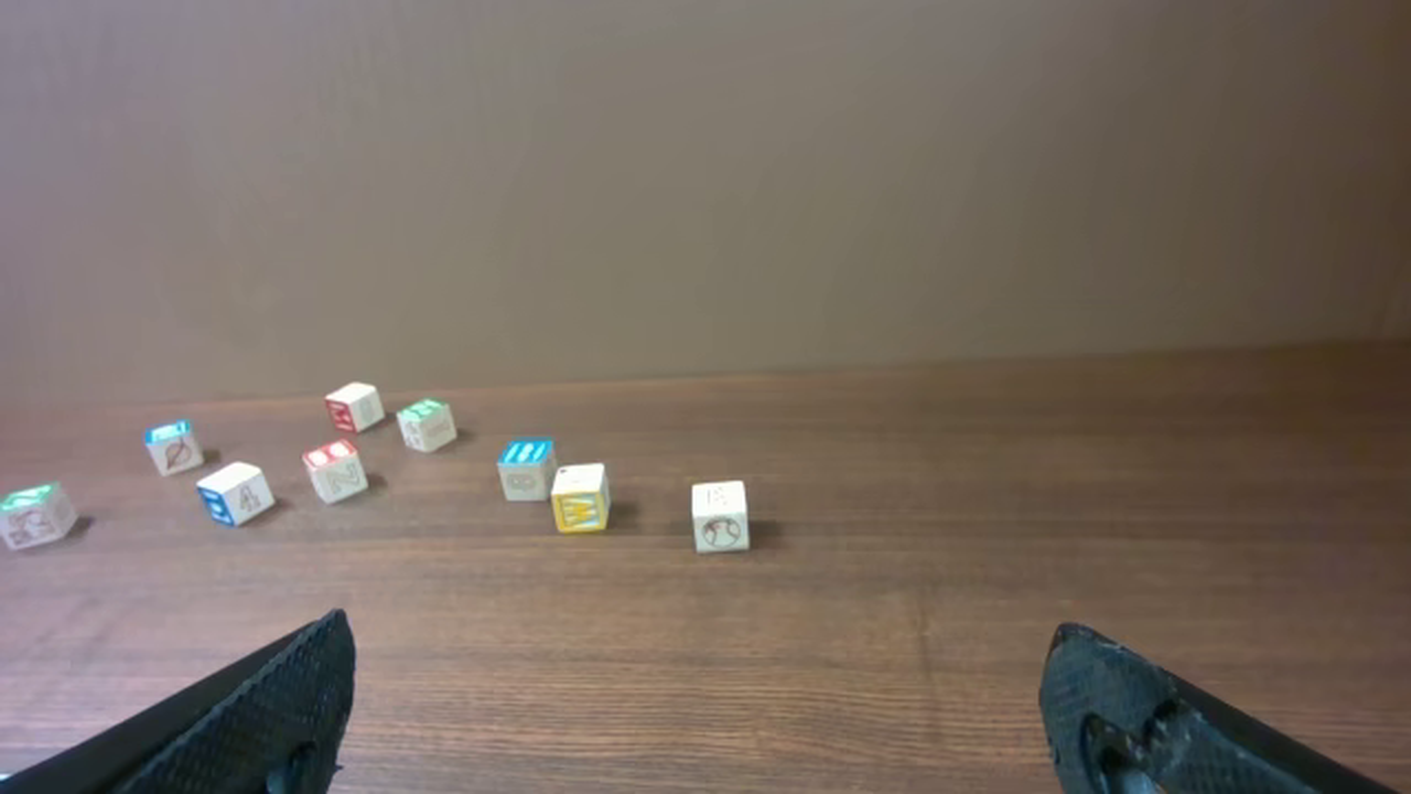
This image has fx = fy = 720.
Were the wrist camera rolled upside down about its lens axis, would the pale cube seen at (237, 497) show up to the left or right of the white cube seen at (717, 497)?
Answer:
Right
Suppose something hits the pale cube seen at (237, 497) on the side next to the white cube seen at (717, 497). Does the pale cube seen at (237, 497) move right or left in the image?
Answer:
Left
